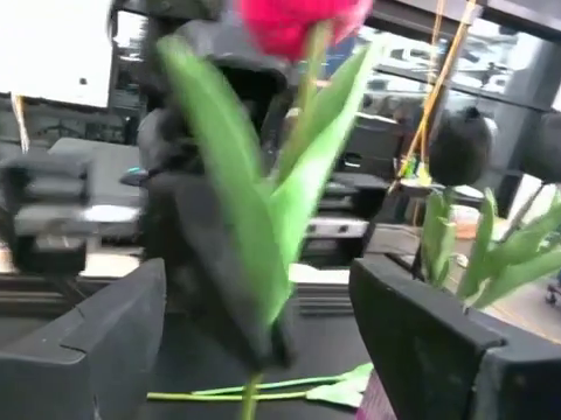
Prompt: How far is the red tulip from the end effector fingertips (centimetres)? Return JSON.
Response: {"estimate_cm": 8.3}

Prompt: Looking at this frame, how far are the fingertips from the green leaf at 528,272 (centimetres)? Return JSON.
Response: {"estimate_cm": 23.9}

